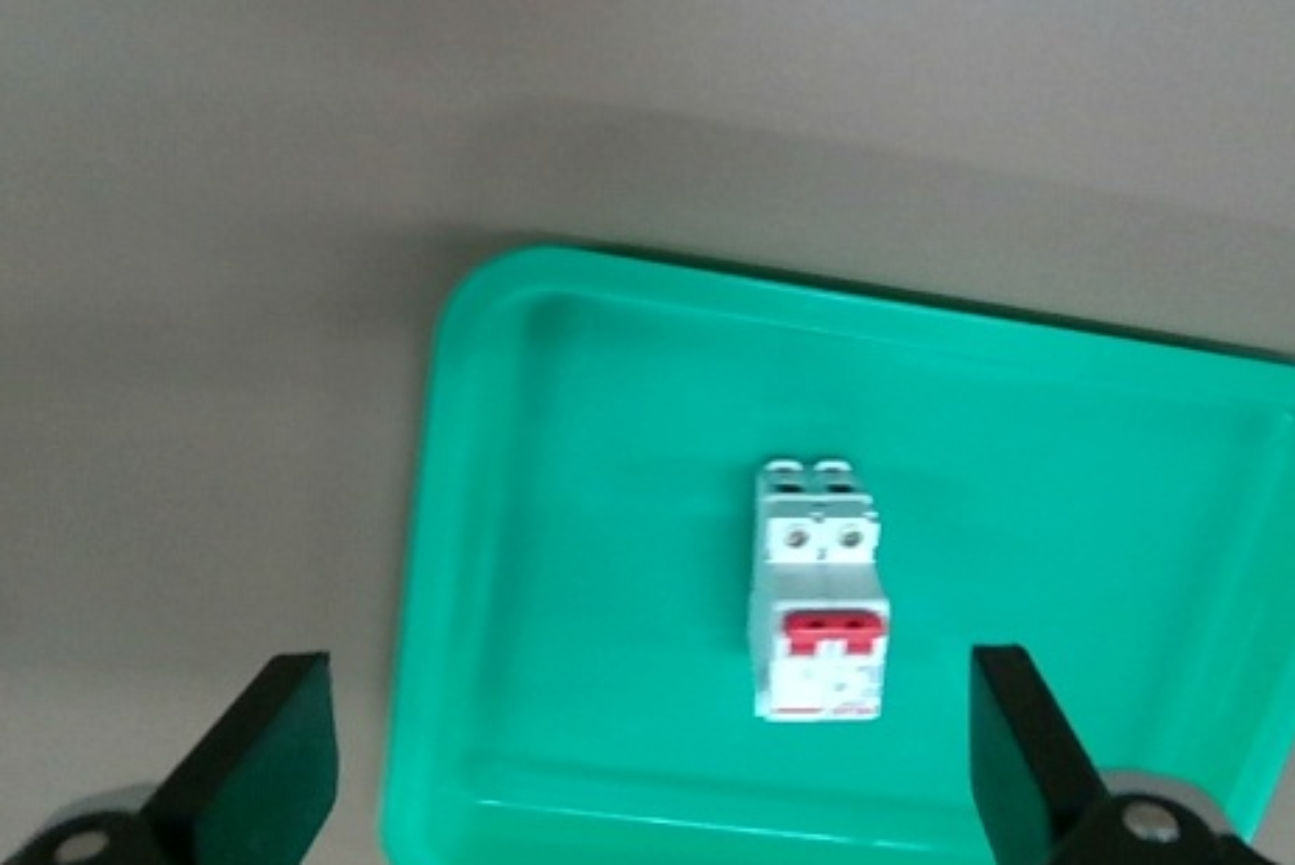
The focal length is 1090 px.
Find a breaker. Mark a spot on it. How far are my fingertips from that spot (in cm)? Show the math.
Where the fingertips would meet: at (651, 667), depth ≈ 16.4 cm
Breaker: at (818, 617), depth ≈ 32.8 cm
Ahead = object depth − fingertip depth = 32.8 − 16.4 = 16.4 cm
Right of the fingertips ≈ 4.0 cm
Down from the fingertips ≈ 4.5 cm
Distance = √(ahead² + right² + down²) = √(16.4² + 4.0² + 4.5²) = 17.5 cm
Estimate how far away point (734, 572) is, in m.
0.40
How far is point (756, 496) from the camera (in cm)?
37.8
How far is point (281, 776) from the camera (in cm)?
13.1
